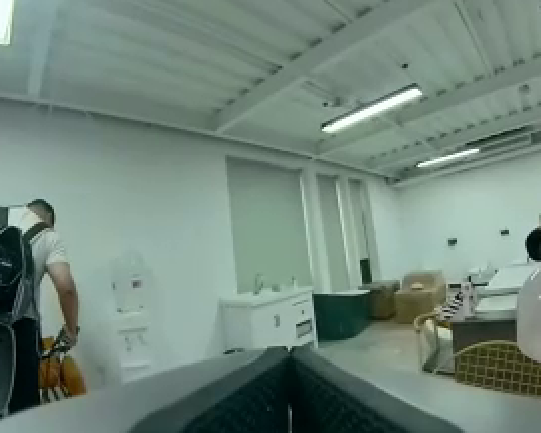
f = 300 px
In three-dimensional space, how far apart are pixel (495, 244) and pixel (365, 79)? Reply in plain English.
In the real scene, pixel (495, 244) and pixel (365, 79) are separated by 4.44 m, point to point.

I want to know how far pixel (37, 182) is from the camera. Reply in plain English.
The distance from the camera to pixel (37, 182) is 2.34 m.

What depth would a depth sensor at the camera report for pixel (463, 224)? Reply in plain English.
From where the picture was taken, pixel (463, 224) is about 5.42 m away.

Less than 1 m from the camera: is that where pixel (175, 69) is? Write 1 for yes and 0 for no.
0

Depth-wise, which is further back, pixel (495, 244) or pixel (365, 79)? Reply in plain English.
When pixel (495, 244) and pixel (365, 79) are compared by camera distance, the farther is pixel (495, 244).

Need depth of pixel (369, 351) from the camera. Reply in plain English.
The distance from the camera to pixel (369, 351) comes out to 3.32 m.

Tell me the distance from the viewpoint to pixel (218, 284). Reply in plain English.
From where the picture was taken, pixel (218, 284) is about 3.41 m away.

dist pixel (218, 284) to pixel (37, 182)? Reply in plain English.
The direct distance between pixel (218, 284) and pixel (37, 182) works out to 2.10 m.

